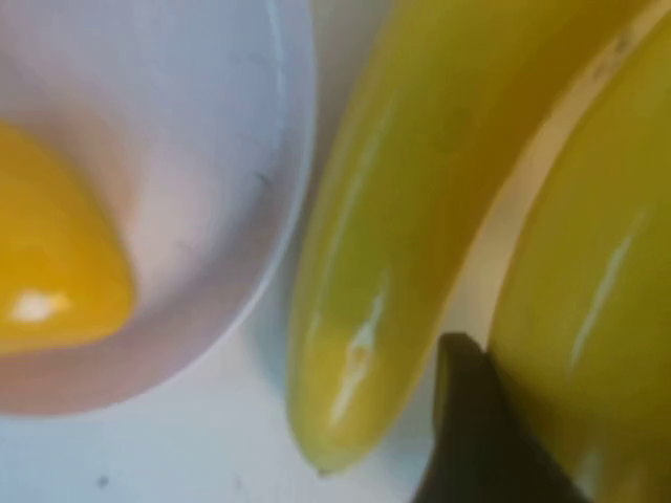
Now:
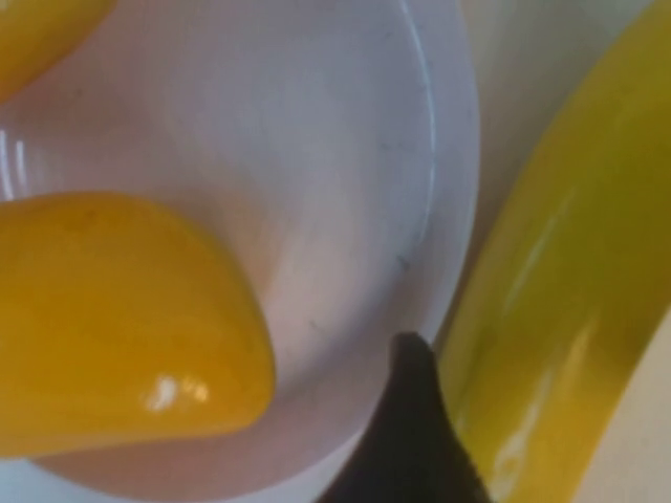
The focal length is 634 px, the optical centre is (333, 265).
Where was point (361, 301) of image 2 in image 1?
[225, 218]
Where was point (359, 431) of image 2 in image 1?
[229, 341]
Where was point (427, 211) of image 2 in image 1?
[280, 127]
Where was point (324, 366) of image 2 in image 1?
[194, 283]
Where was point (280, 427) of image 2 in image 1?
[155, 343]
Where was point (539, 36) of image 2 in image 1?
out of view
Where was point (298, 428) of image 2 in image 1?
[172, 343]
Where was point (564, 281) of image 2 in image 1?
[388, 177]
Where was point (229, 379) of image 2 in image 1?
[87, 290]
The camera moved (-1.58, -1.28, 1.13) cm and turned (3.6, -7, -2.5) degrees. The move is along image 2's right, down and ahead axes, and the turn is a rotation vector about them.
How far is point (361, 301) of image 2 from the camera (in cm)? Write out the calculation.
In image 1: (225, 218)
Lens distortion: small
Corrected for the turn = (225, 218) rotated by (-3.6, 7, 2.5) degrees = (305, 255)
Shift in x = 305 - 361 = -56 px
Pixels from centre = 305 - 333 = -28 px
Depth = (focal length * move right - pixels from centre * move ahead) / shift = (634 * (-1.58) - (-28) * 1.13) / (-56) = (-1001.72 - (-31.64)) / (-56) = -970.08 / (-56) = 17.3 cm
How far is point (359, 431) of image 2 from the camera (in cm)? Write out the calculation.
In image 1: (229, 341)
Lens distortion: small
Corrected for the turn = (229, 341) rotated by (-3.6, 7, 2.5) degrees = (303, 378)
Shift in x = 303 - 359 = -56 px
Pixels from centre = 303 - 333 = -30 px
Depth = (focal length * move right - pixels from centre * move ahead) / shift = (634 * (-1.58) - (-30) * 1.13) / (-56) = (-1001.72 - (-33.9)) / (-56) = -967.82 / (-56) = 17.3 cm
